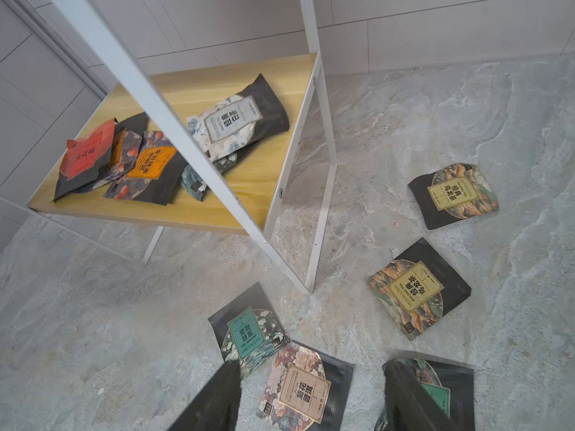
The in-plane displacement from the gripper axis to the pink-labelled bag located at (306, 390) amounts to 7 millimetres to the left and 181 millimetres down.
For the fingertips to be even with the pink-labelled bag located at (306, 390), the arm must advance 108 millimetres.
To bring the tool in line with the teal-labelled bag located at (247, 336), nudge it left.
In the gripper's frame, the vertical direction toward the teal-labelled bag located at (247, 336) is down.
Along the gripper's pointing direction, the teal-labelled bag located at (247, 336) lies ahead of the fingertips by 161 millimetres.
